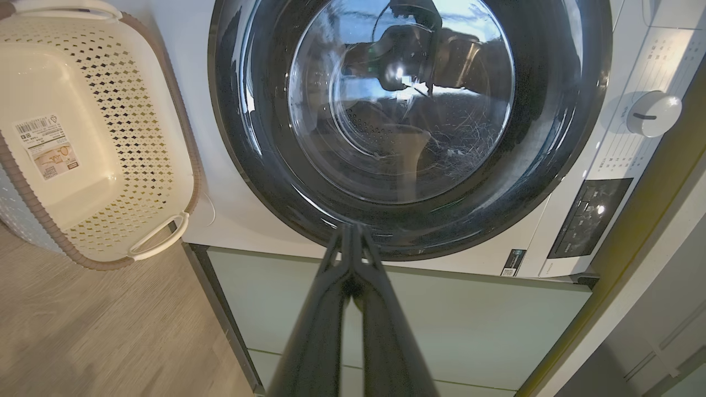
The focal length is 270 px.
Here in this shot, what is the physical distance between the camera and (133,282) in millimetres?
508

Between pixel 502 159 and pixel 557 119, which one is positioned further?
pixel 502 159

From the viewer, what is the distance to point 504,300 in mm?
505

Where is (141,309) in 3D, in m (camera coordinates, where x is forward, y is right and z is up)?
(0.528, -0.420, -0.237)

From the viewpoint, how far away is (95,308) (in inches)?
17.14

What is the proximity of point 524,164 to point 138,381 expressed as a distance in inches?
31.75

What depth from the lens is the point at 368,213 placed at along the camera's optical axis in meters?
0.442

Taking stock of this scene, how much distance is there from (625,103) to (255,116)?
18.90 inches

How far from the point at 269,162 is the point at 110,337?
43.8 cm

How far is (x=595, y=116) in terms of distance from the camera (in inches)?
11.71

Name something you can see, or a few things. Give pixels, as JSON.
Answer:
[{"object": "white dial", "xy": [653, 112]}]

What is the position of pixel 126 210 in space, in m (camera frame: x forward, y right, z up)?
(0.430, -0.365, -0.031)

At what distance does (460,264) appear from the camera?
0.473m

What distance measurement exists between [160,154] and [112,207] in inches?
4.47

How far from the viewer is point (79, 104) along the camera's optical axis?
0.389 metres

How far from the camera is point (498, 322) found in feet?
1.785

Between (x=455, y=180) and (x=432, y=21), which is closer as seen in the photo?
(x=432, y=21)
